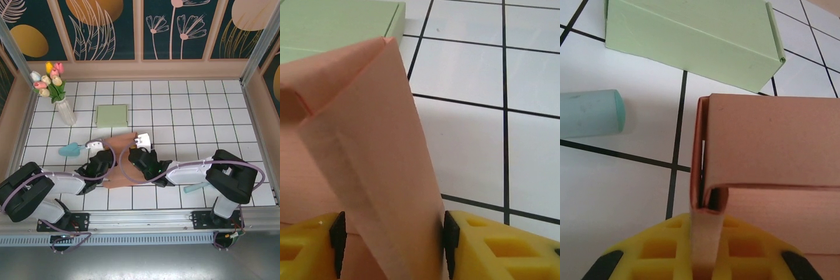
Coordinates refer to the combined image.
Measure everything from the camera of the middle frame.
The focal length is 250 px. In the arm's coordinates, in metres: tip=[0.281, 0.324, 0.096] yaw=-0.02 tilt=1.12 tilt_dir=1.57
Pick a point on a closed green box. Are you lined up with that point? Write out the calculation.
Closed green box: pixel (326, 25)
Spot straight below the gripper: (401, 267)
Offset right in the picture: about -0.069 m
Offset up in the picture: about 0.222 m
Picture right, in the arm's axes = (cos(yaw), sin(yaw)) = (cos(-0.02), sin(-0.02)) = (1.000, -0.020)
Picture up, in the arm's axes = (-sin(yaw), cos(yaw)) = (0.020, 1.000)
Move = offset right * picture right + offset up * picture up = -0.069 * (1.000, -0.020) + 0.222 * (0.020, 1.000) = (-0.065, 0.223) m
Target = tip + move = (0.281, 0.324) + (-0.065, 0.223) = (0.216, 0.547) m
Distance to move = sqrt((-0.065)^2 + 0.223^2) = 0.232 m
Lined up (within 0.02 m)? 0.232 >= 0.02, so no
